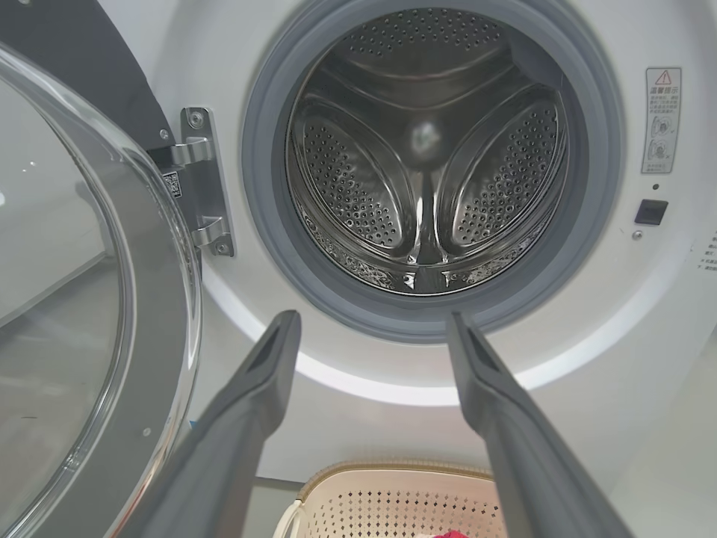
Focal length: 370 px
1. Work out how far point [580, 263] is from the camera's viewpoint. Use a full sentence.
In this image, the depth of point [580, 263] is roughly 0.350 m.
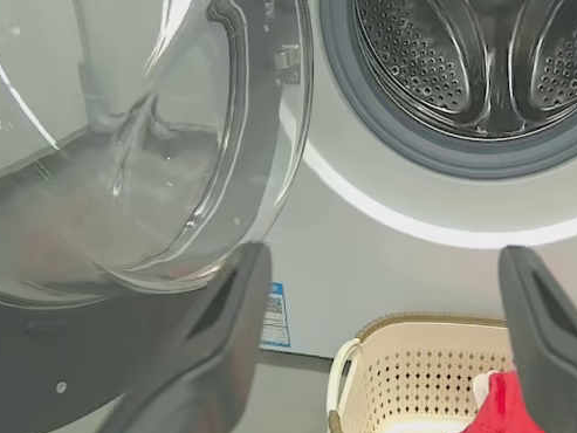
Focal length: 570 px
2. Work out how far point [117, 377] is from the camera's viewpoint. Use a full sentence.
In this image, the depth of point [117, 377] is roughly 0.451 m.
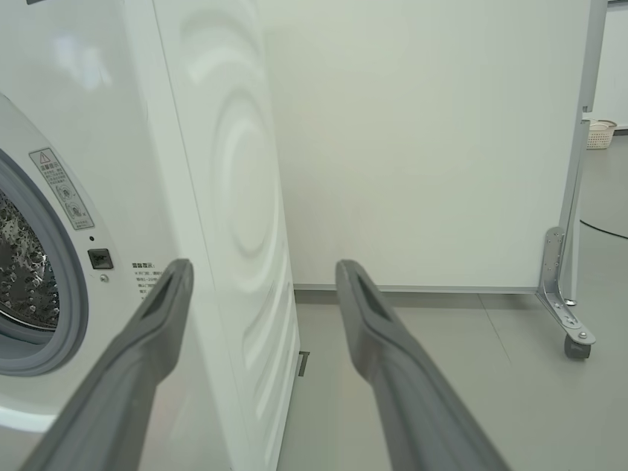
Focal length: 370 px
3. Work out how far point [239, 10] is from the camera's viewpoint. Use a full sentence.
In this image, the depth of point [239, 10] is roughly 0.516 m.
